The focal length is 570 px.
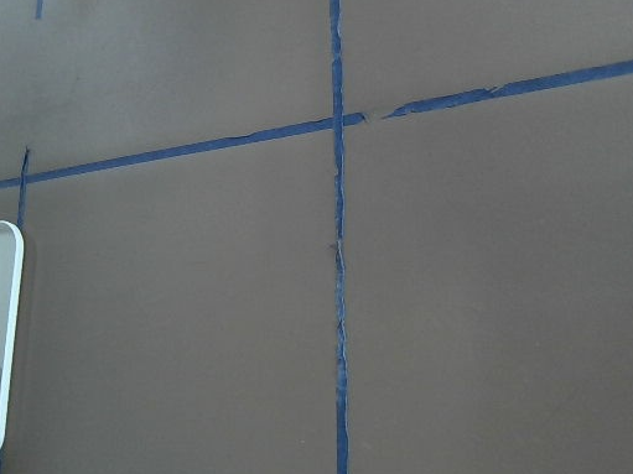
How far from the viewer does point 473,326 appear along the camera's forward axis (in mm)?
419

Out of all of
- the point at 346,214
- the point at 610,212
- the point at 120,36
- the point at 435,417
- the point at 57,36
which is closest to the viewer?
the point at 610,212

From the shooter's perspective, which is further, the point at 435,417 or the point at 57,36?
the point at 57,36

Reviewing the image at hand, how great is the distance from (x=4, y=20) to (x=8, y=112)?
13.3 centimetres

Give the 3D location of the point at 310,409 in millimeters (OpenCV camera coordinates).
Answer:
(-5, 139, 464)

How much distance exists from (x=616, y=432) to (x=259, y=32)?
443 mm

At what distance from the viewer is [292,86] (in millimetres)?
520

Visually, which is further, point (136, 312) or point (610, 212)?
point (136, 312)

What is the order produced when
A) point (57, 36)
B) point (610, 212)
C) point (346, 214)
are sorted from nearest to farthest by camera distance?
point (610, 212), point (346, 214), point (57, 36)

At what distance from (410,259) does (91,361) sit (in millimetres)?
343

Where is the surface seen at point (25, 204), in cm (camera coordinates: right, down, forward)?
(-33.4, -3.7, 65.7)

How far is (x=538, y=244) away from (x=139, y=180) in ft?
1.271

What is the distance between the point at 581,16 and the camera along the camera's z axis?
41.8 centimetres

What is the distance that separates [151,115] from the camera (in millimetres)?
591

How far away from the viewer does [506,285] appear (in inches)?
16.25

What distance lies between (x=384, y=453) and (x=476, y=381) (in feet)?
0.291

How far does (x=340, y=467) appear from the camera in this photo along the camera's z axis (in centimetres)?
44.6

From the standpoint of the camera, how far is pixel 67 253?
24.17 inches

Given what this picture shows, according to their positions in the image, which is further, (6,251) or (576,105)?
(6,251)

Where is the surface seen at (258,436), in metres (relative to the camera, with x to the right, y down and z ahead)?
(-0.049, 0.166, 0.480)

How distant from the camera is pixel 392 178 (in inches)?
18.26

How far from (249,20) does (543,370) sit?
0.407m

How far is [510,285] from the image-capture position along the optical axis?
412 mm
